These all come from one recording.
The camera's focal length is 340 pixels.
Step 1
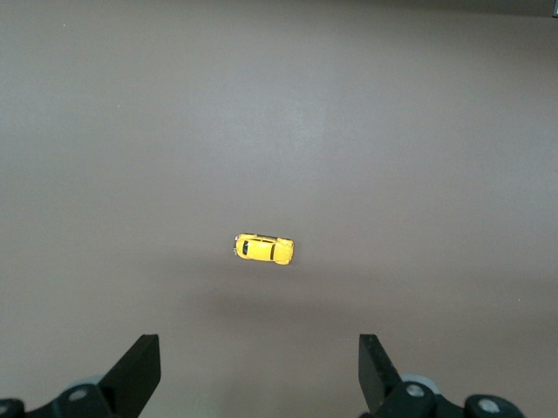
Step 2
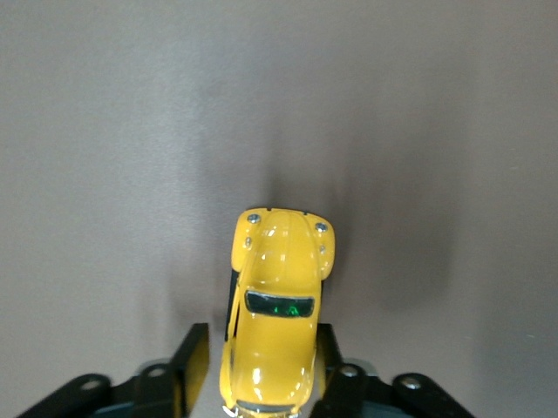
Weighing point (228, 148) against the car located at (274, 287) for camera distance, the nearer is the car located at (274, 287).
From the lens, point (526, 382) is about 18.8 cm away.
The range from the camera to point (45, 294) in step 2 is 16.8 cm.
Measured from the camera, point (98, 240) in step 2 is 16.6 cm away.
